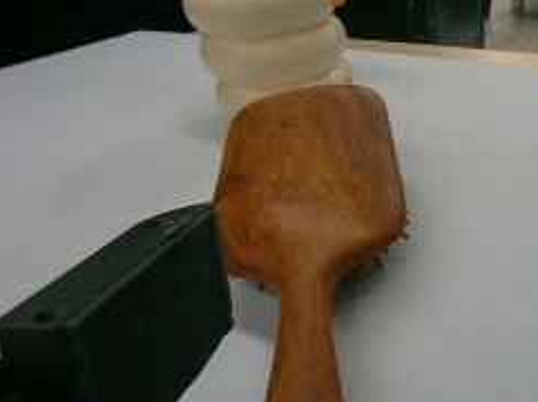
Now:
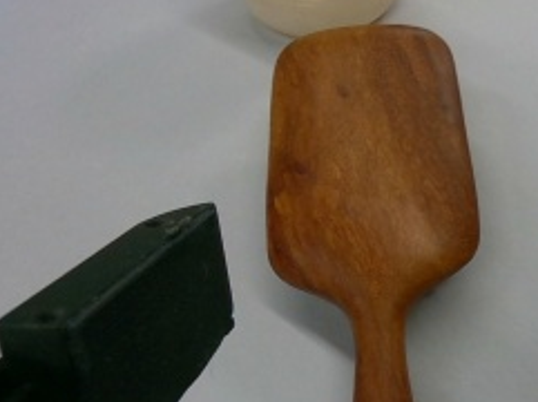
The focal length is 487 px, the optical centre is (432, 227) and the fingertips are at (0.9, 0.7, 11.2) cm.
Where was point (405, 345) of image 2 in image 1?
[331, 310]
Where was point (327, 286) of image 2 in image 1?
[255, 262]
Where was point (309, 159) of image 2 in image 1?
[250, 171]
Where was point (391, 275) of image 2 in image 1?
[316, 244]
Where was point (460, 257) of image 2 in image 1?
[385, 232]
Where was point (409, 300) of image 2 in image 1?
[334, 266]
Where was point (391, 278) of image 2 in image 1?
[316, 246]
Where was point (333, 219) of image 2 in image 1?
[266, 208]
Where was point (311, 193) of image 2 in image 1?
[249, 192]
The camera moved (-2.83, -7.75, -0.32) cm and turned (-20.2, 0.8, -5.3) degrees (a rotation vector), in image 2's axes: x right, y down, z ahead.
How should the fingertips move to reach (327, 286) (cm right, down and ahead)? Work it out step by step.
In image 1: (255, 262)
Lens distortion: small
Corrected for the turn = (255, 262) rotated by (20.2, -0.8, 5.3) degrees = (245, 68)
Disparity in y = 68 - 286 = -218 px
Pixels from centre = 68 - 227 = -159 px
Depth = (focal length * move down - pixels from centre * move ahead) / disparity = (487 * (-7.75) - (-159) * (-0.32)) / (-218) = (-3774.25 - 50.88) / (-218) = -3825.13 / (-218) = 17.5 cm
Right of the camera = (x - centre x) * depth / focal length = (327 - 432) * 17.5 / 487 = -3.8 cm
Down from the camera = (y - centre y) * depth / focal length = (286 - 227) * 17.5 / 487 = 2.1 cm
Offset = (right, down, depth) - fingertips = (-3.8, 2.1, 17.5) - (0.9, 0.7, 11.2) = (-4.7, 1.4, 6.3) cm
Would the fingertips close on that exact spot? no
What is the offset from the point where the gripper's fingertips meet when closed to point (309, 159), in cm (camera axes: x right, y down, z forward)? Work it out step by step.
In image 1: (250, 171)
Lens distortion: small
Corrected for the turn = (250, 171) rotated by (20.2, -0.8, 5.3) degrees = (235, -39)
Disparity in y = -39 - 159 = -198 px
Pixels from centre = -39 - 227 = -266 px
Depth = (focal length * move down - pixels from centre * move ahead) / disparity = (487 * (-7.75) - (-266) * (-0.32)) / (-198) = (-3774.25 - 85.12) / (-198) = -3859.37 / (-198) = 19.5 cm
Right of the camera = (x - centre x) * depth / focal length = (309 - 432) * 19.5 / 487 = -4.9 cm
Down from the camera = (y - centre y) * depth / focal length = (159 - 227) * 19.5 / 487 = -2.7 cm
Offset = (right, down, depth) - fingertips = (-4.9, -2.7, 19.5) - (0.9, 0.7, 11.2) = (-5.8, -3.4, 8.3) cm
Would the fingertips close on that exact spot? no
